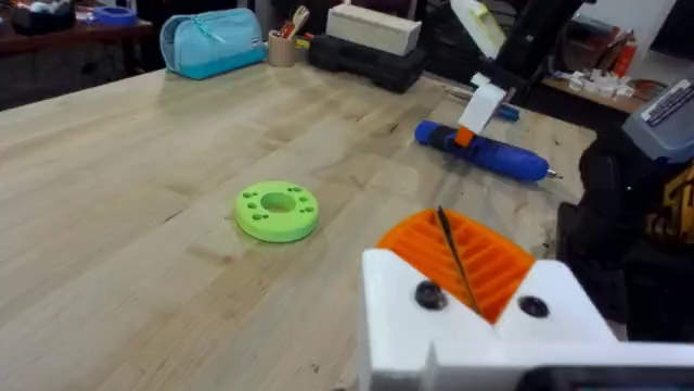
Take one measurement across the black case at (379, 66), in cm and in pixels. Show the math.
Physical span ≈ 24.4 cm
Edges: (307, 56), (421, 73)
Span in the image = √((421 − 307)² + (73 − 56)²) = 115 px
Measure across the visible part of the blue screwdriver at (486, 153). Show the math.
Physical span ≈ 24.3 cm
Edges: (415, 129), (560, 178)
Span in the image = √((560 − 415)² + (178 − 129)²) = 153 px
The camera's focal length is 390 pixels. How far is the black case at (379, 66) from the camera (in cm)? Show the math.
Depth = focal length × physical span ÷ span in the image = 390 × 24.4 ÷ 115 = 82.7 cm
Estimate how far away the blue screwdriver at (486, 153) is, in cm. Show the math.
Depth = focal length × physical span ÷ span in the image = 390 × 24.3 ÷ 153 = 61.9 cm
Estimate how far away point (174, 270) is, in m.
0.348
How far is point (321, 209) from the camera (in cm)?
45.5
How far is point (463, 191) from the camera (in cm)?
54.0
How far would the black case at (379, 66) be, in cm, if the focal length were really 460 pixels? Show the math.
Depth = focal length × physical span ÷ span in the image = 460 × 24.4 ÷ 115 = 97.6 cm
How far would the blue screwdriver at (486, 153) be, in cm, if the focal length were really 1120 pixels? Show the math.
Depth = focal length × physical span ÷ span in the image = 1120 × 24.3 ÷ 153 = 177.9 cm
